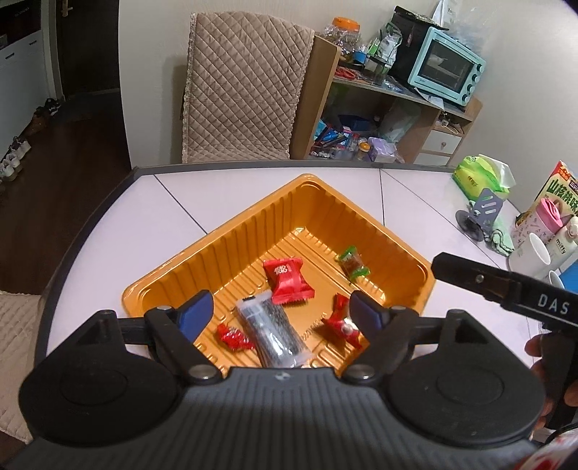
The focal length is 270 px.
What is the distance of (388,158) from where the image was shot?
1.11 m

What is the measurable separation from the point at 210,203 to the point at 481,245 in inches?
21.26

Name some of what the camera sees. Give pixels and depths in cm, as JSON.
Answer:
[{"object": "green packet", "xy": [476, 177], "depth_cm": 53.1}, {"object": "grey stand", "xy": [481, 213], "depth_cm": 43.6}, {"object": "ribbed orange plastic tray", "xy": [223, 250], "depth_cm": 27.0}, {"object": "red square packet", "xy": [287, 280], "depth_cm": 28.4}]

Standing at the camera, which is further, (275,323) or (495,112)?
(495,112)

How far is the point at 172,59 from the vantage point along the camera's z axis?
89.7 centimetres

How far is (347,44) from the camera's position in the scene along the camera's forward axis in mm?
853

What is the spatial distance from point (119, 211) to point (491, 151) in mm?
1500

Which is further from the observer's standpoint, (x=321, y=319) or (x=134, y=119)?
(x=134, y=119)

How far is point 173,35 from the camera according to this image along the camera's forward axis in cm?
81.1

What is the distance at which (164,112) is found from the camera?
109.3 centimetres

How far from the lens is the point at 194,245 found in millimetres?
246

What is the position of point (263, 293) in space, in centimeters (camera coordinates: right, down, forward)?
(-2.0, 7.0, 28.2)

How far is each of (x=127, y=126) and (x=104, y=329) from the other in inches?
52.13

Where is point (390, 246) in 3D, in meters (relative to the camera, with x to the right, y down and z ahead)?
(0.133, 0.022, 0.312)

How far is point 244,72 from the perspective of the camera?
82.9cm

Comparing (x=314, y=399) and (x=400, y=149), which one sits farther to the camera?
(x=400, y=149)

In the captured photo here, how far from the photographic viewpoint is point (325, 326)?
0.29m

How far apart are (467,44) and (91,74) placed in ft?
9.70
